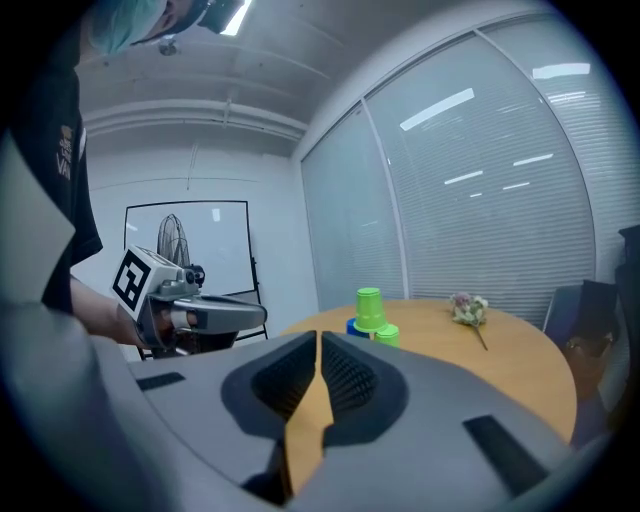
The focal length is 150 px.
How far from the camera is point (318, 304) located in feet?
5.86

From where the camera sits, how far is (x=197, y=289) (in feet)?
0.59

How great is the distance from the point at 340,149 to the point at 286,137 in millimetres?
1010

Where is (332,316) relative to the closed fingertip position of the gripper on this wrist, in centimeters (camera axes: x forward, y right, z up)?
(67.3, 6.7, -27.5)

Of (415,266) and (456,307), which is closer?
(456,307)

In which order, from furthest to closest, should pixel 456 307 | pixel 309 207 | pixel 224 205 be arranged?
pixel 309 207, pixel 224 205, pixel 456 307

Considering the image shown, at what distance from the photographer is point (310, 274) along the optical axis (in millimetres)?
1792

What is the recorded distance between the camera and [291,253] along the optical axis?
1807 mm

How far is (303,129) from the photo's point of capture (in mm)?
1623

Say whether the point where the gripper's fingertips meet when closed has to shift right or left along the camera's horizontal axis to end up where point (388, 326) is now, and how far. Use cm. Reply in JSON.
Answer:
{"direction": "right", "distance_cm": 14.7}

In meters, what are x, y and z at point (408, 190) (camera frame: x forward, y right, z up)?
(0.832, 0.549, 0.412)

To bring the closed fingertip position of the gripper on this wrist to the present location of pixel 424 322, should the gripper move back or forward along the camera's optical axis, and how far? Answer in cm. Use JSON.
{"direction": "forward", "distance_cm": 41.2}

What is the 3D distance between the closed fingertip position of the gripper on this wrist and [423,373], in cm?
7.8

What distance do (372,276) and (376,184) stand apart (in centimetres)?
69.0

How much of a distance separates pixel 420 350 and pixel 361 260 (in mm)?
870

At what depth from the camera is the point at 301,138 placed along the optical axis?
5.785ft

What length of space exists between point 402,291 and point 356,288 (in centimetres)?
41.6

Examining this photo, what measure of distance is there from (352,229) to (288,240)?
878 mm

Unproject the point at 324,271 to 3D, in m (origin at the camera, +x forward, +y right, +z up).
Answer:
(1.620, 0.033, -0.171)

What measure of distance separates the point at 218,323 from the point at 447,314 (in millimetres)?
795

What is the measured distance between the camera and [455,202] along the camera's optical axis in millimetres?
620

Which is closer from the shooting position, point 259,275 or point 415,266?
point 415,266

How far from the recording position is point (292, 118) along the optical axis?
4.991ft

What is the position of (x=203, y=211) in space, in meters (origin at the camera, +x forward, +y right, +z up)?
(1.161, -1.093, 0.411)

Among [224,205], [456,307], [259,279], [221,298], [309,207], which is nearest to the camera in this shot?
[221,298]

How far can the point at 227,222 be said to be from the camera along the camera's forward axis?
4.190 feet

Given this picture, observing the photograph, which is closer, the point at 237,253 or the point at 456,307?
the point at 456,307
